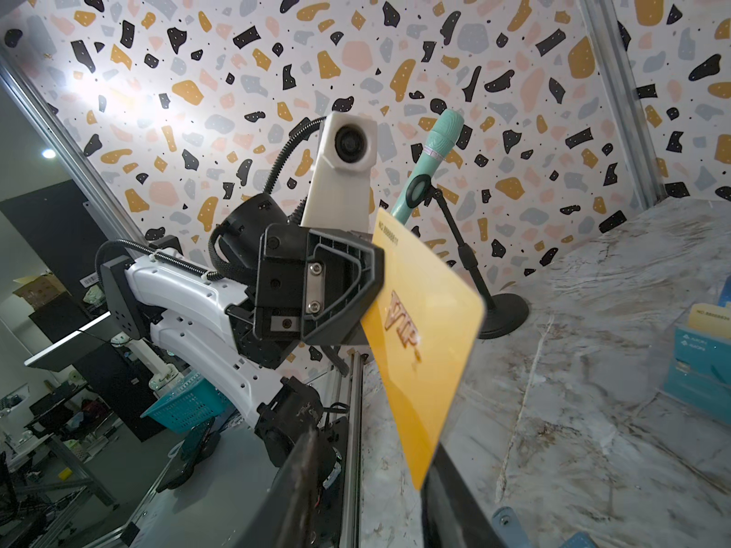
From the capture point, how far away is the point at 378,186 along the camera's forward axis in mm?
677

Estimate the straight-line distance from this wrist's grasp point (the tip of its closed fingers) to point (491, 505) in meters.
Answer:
0.31

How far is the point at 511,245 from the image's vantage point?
69.5 cm

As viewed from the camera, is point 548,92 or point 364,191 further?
point 548,92

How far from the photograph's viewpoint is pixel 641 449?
28.7 centimetres

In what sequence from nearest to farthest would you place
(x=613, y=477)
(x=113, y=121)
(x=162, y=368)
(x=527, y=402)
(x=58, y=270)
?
(x=613, y=477)
(x=527, y=402)
(x=113, y=121)
(x=58, y=270)
(x=162, y=368)

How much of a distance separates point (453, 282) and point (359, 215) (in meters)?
0.15

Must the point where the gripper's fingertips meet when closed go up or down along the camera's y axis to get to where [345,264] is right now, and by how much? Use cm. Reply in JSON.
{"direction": "up", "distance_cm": 5.5}

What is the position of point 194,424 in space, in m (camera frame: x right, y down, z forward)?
(-0.467, 0.386, 0.851)

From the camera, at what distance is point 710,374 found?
10.89 inches

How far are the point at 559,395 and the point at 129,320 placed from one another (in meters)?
0.56

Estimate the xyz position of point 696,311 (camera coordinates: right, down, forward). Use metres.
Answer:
(0.335, 0.035, 0.308)

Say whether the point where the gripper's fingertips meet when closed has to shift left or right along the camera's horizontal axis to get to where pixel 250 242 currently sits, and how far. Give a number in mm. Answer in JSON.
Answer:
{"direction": "left", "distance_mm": 97}

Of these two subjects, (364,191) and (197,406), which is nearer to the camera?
(364,191)

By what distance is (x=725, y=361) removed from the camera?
0.27 m

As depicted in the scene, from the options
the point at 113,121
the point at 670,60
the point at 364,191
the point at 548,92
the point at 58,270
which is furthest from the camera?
the point at 58,270

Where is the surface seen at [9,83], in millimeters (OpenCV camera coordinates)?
(-704, -354, 610)

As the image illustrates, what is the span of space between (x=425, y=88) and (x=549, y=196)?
345 mm

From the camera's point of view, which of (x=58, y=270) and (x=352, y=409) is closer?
(x=352, y=409)

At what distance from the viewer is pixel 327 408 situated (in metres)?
0.57

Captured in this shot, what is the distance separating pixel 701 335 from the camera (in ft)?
0.94

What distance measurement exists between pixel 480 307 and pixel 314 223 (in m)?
0.16

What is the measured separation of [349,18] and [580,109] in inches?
19.58

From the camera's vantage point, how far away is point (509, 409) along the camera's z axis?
0.40 meters

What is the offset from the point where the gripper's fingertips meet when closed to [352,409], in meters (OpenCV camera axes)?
(-0.023, 0.188, 0.483)

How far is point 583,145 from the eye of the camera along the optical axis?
25.02 inches

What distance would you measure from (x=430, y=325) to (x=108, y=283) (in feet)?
1.47
